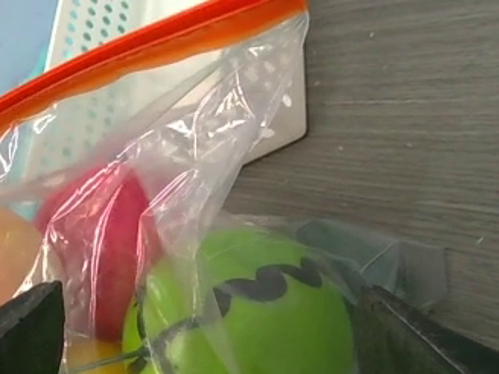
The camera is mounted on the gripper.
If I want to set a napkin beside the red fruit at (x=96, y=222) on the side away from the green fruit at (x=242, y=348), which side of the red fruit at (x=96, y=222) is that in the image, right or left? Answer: left
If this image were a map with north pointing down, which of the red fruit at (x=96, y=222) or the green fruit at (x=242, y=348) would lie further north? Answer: the green fruit
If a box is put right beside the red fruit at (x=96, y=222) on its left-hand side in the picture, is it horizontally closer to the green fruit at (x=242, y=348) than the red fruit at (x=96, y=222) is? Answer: no
